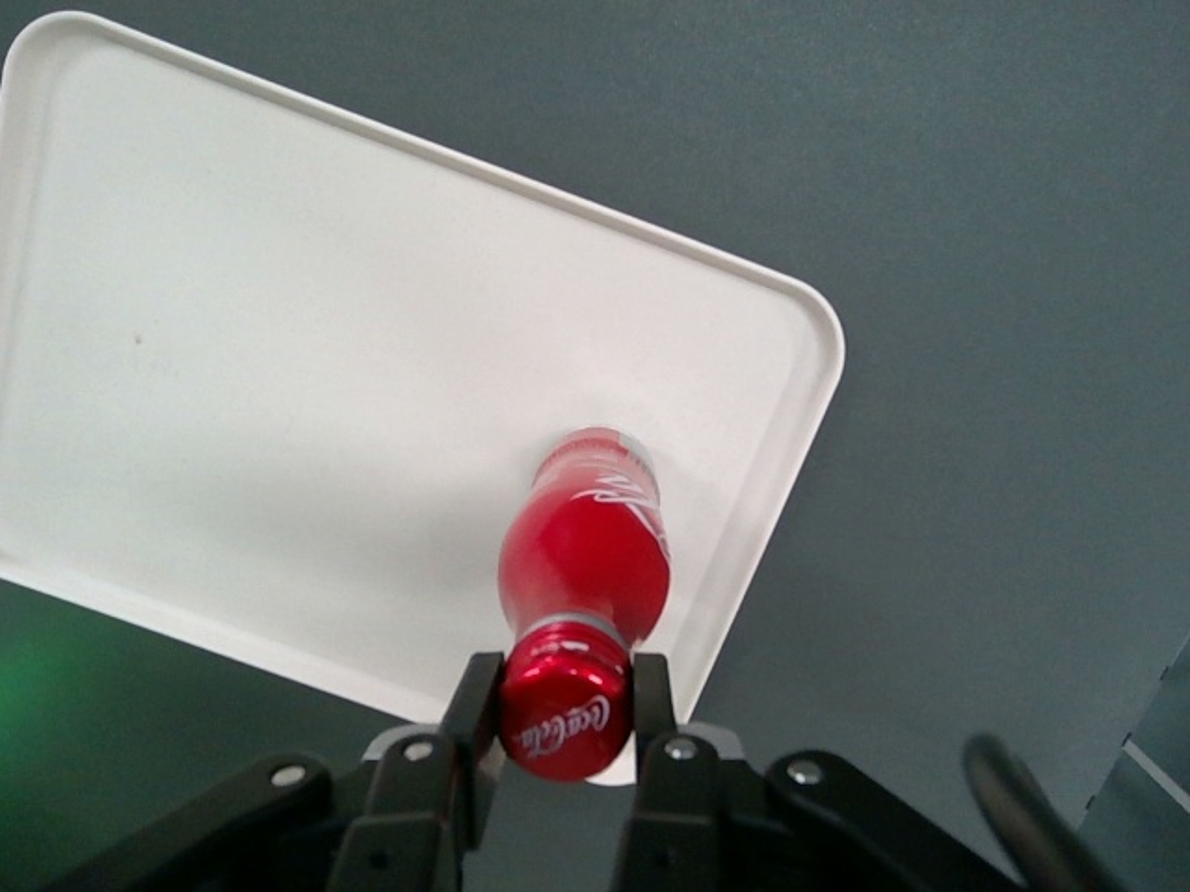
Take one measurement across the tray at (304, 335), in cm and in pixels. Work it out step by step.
Physical span ≈ 26.3 cm
Opposite edges: (255, 664), (448, 150)
Apparent span = √((448 − 255)² + (664 − 150)²) = 549 px
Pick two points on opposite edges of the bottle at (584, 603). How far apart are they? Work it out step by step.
Physical span ≈ 4.6 cm
Opposite edges: (501, 603), (662, 603)
Apparent span = 662 − 501 = 161 px
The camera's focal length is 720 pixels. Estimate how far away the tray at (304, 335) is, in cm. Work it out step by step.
Distance = focal length × physical span ÷ apparent span = 720 × 26.3 ÷ 549 = 34.5 cm
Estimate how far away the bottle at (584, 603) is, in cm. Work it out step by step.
Distance = focal length × physical span ÷ apparent span = 720 × 4.6 ÷ 161 = 20.6 cm
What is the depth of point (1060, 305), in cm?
30.9
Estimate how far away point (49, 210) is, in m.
0.314
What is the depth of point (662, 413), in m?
0.323
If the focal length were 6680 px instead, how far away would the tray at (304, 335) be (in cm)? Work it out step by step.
Distance = focal length × physical span ÷ apparent span = 6680 × 26.3 ÷ 549 = 320.0 cm
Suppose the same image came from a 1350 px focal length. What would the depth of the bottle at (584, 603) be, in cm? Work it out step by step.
Distance = focal length × physical span ÷ apparent span = 1350 × 4.6 ÷ 161 = 38.6 cm
